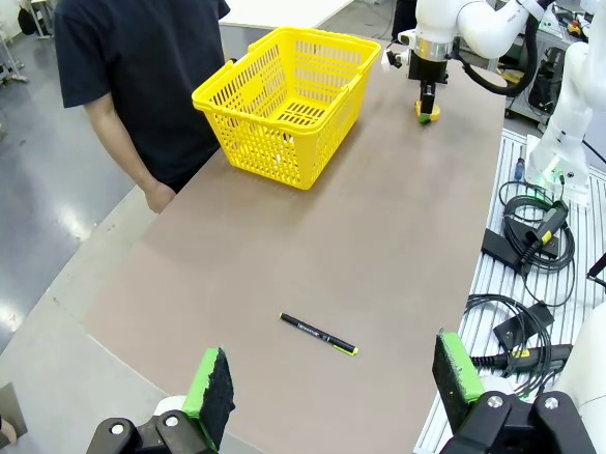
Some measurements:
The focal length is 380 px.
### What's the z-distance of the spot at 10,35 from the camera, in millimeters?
Maybe 4035 mm.

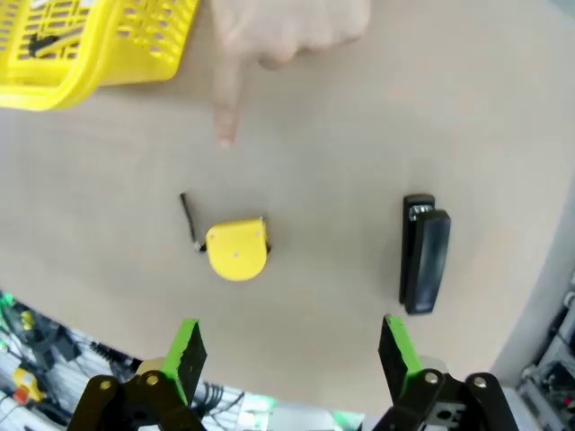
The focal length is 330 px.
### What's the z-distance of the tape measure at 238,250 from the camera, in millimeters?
Maybe 315 mm.

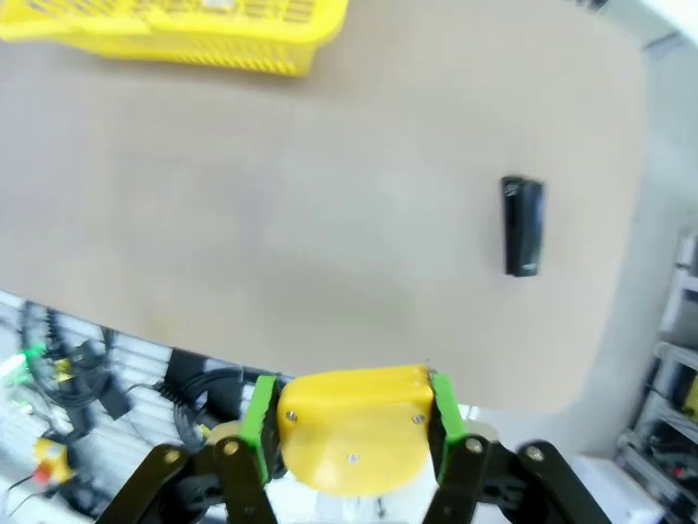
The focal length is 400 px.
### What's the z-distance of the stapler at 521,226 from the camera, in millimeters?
Maybe 418 mm.

